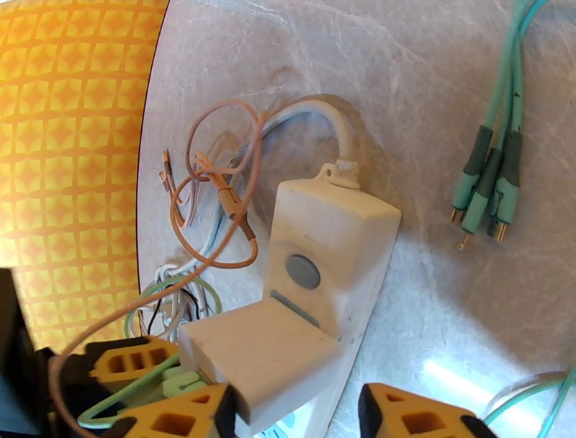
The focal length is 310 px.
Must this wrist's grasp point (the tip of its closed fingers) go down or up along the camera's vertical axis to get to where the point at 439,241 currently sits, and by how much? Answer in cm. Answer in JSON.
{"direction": "up", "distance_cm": 4.7}

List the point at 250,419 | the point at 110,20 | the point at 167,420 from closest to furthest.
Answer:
1. the point at 167,420
2. the point at 250,419
3. the point at 110,20

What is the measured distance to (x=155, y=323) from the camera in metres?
0.494

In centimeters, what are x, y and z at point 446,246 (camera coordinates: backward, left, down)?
(-10.9, -5.8, 0.4)

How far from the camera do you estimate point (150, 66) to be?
1.531 feet

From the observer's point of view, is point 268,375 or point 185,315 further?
point 185,315

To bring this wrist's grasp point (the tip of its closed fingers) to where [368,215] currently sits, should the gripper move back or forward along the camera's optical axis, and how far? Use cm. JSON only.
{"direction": "forward", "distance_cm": 1.8}

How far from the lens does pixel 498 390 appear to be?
3.55 inches

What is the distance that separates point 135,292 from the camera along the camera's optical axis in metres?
0.602

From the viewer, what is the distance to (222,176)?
0.699ft

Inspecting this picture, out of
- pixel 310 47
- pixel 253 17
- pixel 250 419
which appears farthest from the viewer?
pixel 253 17

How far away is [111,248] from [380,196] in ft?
1.936

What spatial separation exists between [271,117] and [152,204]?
1.033ft

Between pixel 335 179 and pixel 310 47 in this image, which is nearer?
pixel 335 179

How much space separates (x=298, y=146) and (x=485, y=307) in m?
0.127

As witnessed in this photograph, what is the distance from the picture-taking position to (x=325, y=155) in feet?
0.504

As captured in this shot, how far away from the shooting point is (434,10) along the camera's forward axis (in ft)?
0.303

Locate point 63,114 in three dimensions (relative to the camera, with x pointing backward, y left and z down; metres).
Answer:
(-0.385, 0.434, -0.223)

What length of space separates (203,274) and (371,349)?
19.6 cm

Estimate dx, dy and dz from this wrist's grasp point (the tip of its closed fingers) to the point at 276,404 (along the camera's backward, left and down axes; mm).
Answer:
(-5, 10, 11)

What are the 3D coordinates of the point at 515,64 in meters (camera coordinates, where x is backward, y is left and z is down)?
(-0.072, -0.078, -0.062)

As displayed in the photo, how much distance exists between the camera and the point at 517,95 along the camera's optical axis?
0.075 m

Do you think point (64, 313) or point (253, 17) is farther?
point (64, 313)

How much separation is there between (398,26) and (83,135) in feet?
1.837

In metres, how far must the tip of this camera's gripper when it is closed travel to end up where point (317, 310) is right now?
0.041

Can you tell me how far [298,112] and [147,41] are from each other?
0.511 m

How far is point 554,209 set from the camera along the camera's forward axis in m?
0.074
